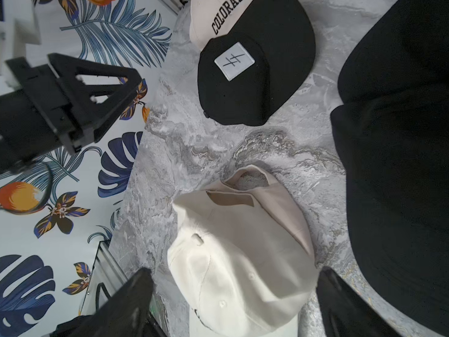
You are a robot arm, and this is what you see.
Question: Quick check: width of the small white tag?
Answer: Approx. 4.9 cm.

